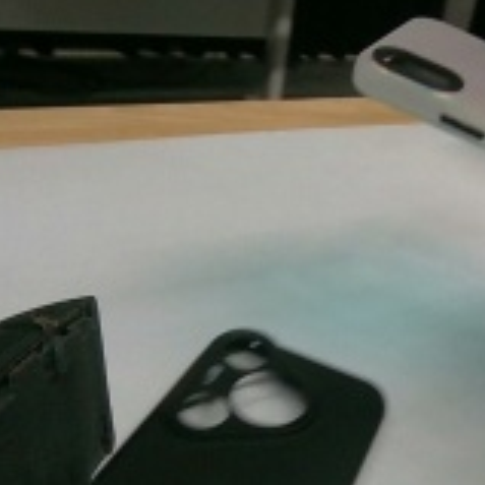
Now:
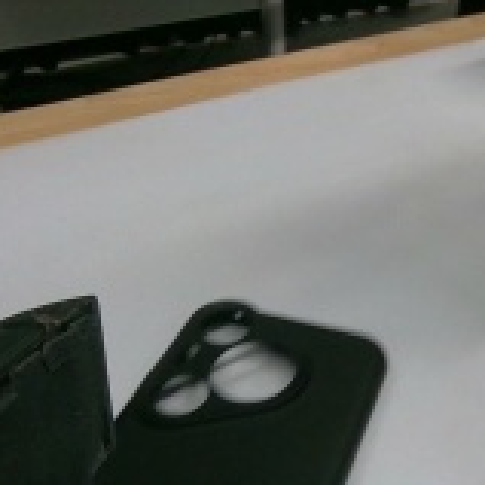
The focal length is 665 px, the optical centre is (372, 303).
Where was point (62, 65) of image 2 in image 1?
[58, 53]
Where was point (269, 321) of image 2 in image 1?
[285, 355]
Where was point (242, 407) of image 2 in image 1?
[257, 429]
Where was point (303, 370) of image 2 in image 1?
[313, 404]
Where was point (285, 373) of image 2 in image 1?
[297, 404]
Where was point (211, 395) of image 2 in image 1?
[231, 414]
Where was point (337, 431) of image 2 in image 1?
[340, 464]
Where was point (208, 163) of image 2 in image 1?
[232, 194]
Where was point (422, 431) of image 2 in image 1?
[411, 475]
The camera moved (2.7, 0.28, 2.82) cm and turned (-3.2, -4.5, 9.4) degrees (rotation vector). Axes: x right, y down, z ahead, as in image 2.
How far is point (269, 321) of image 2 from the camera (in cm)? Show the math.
In image 1: (285, 355)
Lens distortion: small
Corrected for the turn = (285, 355) rotated by (3.2, 4.5, -9.4) degrees = (344, 327)
Disparity in x = 344 − 269 = 75 px
Pixels from centre = 344 − 372 = -28 px
Depth = (focal length × move right − pixels from centre × move ahead) / disparity = (665 × 2.7 − (-28) × 2.82) / 75 = (1795.5 − (-78.96)) / 75 = 1874.46 / 75 = 25.0 cm
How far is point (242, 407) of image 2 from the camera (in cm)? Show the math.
In image 1: (257, 429)
Lens distortion: small
Corrected for the turn = (257, 429) rotated by (3.2, 4.5, -9.4) degrees = (329, 403)
Disparity in x = 329 − 242 = 87 px
Pixels from centre = 329 − 372 = -43 px
Depth = (focal length × move right − pixels from centre × move ahead) / disparity = (665 × 2.7 − (-43) × 2.82) / 87 = (1795.5 − (-121.26)) / 87 = 1916.76 / 87 = 22.0 cm
